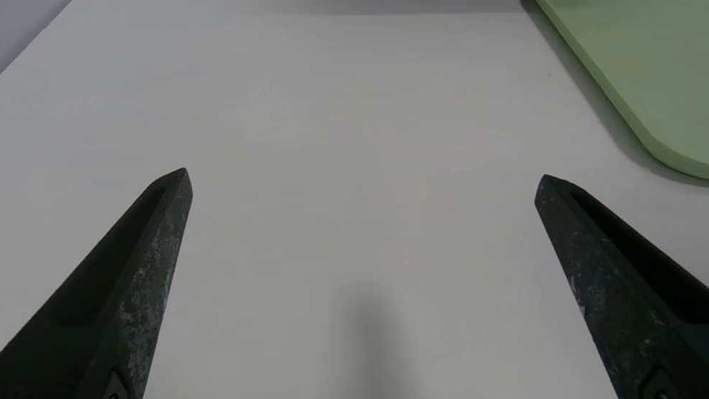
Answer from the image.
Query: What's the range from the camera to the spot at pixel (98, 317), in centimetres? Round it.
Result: ~7 centimetres
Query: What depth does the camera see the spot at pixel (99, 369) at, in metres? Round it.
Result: ~0.07 metres
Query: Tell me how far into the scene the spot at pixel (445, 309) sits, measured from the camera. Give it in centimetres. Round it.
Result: ~20 centimetres
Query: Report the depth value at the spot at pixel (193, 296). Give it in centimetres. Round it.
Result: ~20 centimetres
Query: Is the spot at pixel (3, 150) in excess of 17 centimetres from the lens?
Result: yes
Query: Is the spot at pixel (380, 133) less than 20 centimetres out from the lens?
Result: no
